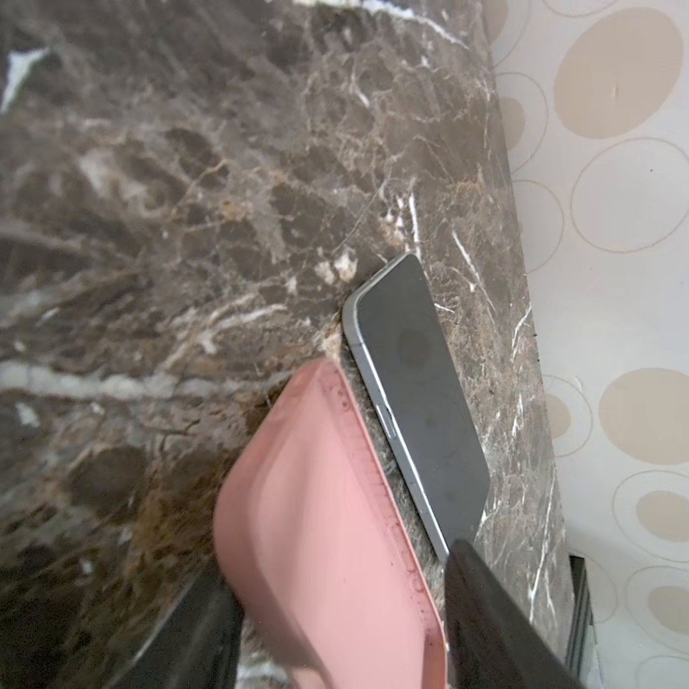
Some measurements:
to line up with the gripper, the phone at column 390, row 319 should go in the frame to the left.
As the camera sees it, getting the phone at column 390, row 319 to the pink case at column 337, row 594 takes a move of 2.3 cm left, 8.5 cm down and 4.8 cm back.
